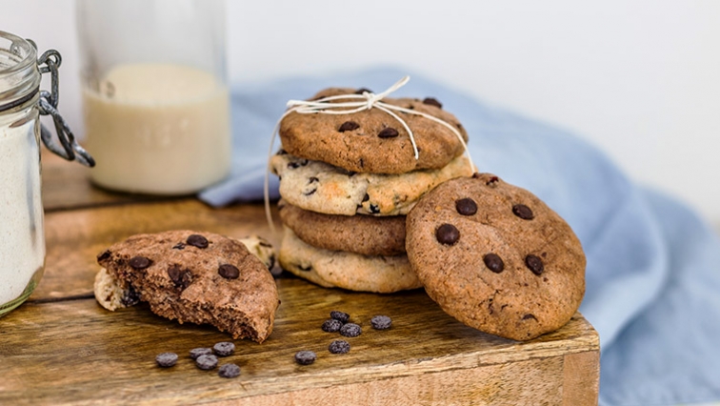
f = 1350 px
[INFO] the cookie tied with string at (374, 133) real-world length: 3.1in
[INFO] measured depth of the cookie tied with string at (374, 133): 22.5in
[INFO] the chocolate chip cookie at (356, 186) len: 3.1in
